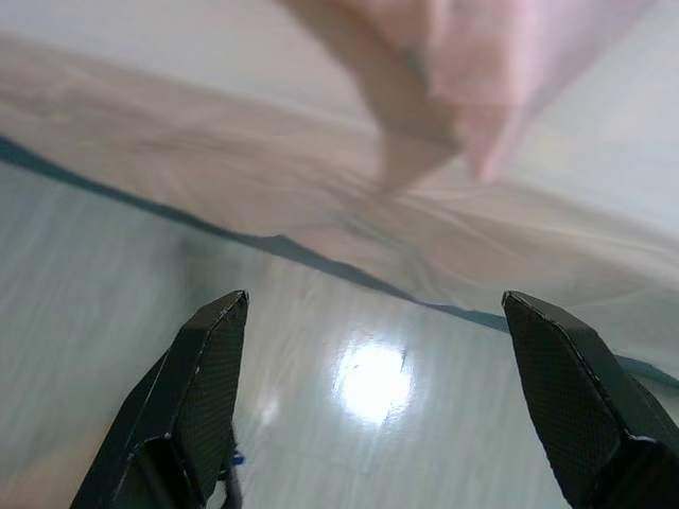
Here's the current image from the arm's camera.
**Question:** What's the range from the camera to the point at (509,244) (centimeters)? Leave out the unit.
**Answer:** 33.6

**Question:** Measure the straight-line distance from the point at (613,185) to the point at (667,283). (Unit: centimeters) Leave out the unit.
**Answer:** 10.6

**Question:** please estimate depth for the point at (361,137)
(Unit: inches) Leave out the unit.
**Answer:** 11.3

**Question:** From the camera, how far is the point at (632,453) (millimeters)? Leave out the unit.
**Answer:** 64

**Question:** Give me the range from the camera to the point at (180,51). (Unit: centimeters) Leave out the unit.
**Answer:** 29.8

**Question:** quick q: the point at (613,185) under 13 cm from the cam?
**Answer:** no

